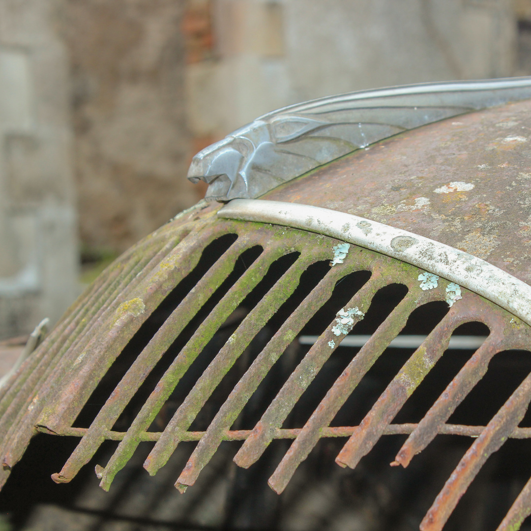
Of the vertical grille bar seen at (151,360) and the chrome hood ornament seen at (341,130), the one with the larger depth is the chrome hood ornament.
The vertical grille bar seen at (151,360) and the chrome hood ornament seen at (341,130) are 0.22 meters apart.
